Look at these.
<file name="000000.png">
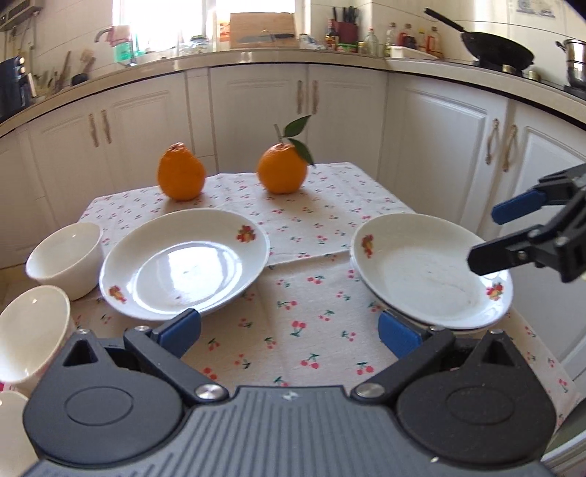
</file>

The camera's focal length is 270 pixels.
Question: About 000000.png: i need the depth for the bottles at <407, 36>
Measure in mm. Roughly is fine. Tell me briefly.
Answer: Roughly 1007mm.

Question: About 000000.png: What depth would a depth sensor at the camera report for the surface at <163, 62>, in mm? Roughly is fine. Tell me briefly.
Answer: Somewhere near 716mm.

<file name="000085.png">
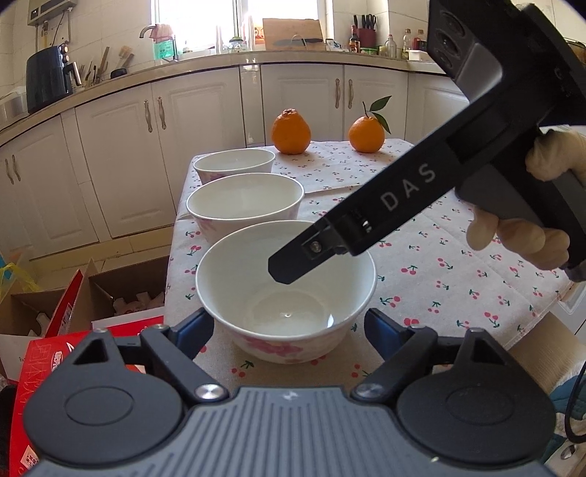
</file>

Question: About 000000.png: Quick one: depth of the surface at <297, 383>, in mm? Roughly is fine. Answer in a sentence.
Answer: The depth is 186mm.

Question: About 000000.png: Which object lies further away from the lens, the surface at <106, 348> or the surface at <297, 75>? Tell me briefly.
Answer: The surface at <297, 75>, by depth.

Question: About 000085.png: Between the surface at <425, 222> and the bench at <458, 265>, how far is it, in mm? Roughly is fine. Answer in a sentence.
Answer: The distance is about 83mm.

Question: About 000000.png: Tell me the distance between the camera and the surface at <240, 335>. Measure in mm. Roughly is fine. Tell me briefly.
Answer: Depth: 222mm.

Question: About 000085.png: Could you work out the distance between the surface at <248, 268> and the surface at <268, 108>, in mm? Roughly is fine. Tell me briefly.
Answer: Estimated: 1068mm.

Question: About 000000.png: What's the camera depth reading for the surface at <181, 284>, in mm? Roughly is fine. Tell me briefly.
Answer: 265mm.

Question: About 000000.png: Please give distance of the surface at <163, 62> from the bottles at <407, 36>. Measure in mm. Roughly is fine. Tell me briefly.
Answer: 1176mm

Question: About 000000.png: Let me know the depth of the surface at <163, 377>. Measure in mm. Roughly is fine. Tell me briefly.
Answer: 66mm from the camera.

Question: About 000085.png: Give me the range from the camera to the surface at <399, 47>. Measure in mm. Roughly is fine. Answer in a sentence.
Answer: The camera is 1180mm from the surface at <399, 47>.

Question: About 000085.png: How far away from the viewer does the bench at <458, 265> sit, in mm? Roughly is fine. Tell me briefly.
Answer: Looks like 235mm.

